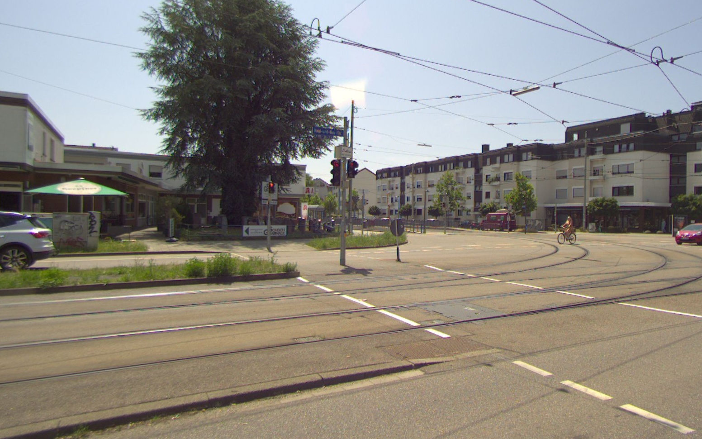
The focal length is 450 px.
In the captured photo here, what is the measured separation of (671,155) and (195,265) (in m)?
65.1

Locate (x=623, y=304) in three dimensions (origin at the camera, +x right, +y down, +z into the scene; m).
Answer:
(5.04, 1.51, 7.88)

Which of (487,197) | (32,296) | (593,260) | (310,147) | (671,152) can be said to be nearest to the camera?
(32,296)

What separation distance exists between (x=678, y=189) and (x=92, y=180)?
6378cm

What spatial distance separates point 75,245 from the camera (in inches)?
512

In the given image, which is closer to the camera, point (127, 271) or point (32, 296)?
point (32, 296)

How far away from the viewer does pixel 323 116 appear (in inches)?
1371

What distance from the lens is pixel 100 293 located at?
351 inches

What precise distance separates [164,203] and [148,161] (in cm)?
2155

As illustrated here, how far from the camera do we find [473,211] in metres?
76.9

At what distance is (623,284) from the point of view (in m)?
10.0

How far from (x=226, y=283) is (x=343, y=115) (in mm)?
26497

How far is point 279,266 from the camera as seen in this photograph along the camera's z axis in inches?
457

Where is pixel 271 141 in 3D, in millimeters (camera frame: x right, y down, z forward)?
(-5581, -5287, 31945)

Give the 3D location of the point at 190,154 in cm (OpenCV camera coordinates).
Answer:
(-1198, -472, 3441)

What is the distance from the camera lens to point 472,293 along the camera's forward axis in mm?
8880

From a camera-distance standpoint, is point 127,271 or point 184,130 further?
point 184,130

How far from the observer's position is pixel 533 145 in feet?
212

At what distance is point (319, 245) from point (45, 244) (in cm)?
1227

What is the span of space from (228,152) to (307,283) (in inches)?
1033

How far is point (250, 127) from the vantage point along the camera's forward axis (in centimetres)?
2939

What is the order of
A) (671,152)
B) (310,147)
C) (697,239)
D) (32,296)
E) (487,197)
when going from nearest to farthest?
(32,296) → (697,239) → (310,147) → (671,152) → (487,197)

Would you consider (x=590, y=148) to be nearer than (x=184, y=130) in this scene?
No
